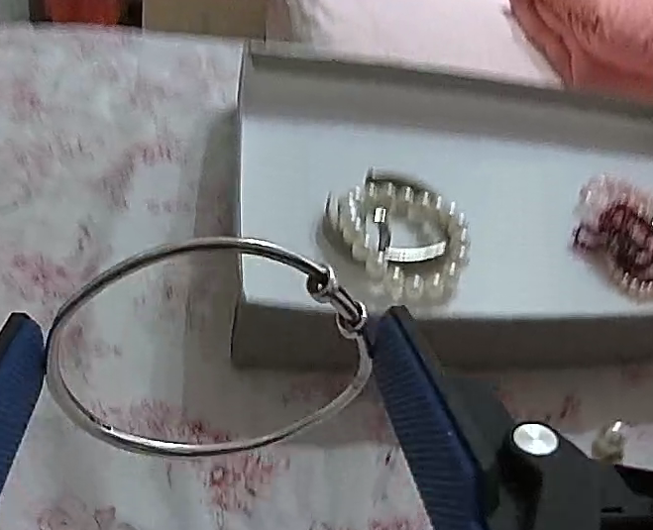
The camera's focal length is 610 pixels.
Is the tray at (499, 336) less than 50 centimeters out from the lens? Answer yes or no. Yes.
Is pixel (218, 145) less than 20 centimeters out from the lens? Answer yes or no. No.
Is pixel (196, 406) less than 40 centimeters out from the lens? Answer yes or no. Yes.
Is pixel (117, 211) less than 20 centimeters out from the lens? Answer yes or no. No.
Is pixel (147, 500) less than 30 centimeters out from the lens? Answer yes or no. Yes.
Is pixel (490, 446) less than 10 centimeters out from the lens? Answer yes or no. Yes.
